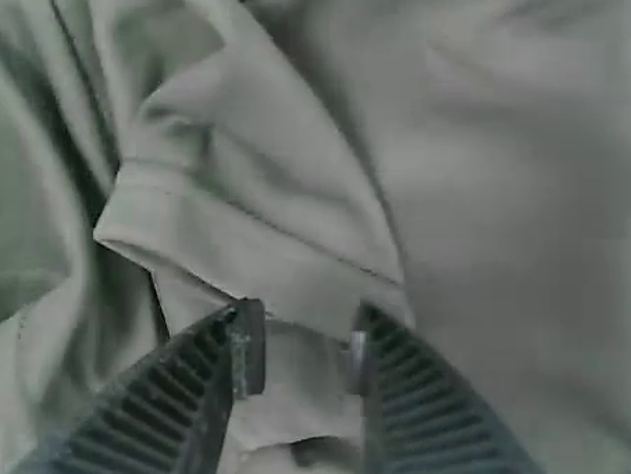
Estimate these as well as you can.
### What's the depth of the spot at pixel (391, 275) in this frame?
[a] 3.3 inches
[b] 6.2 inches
[b]

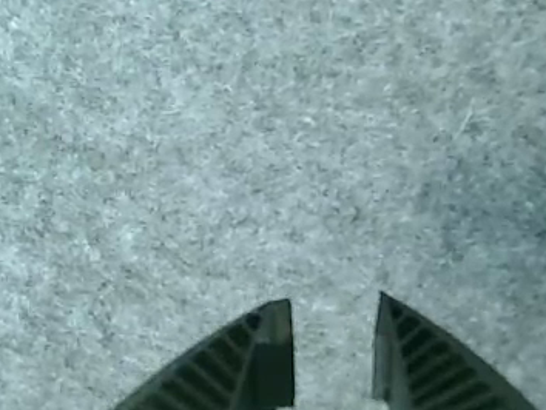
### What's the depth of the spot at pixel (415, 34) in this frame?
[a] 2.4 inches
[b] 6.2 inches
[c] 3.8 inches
[b]

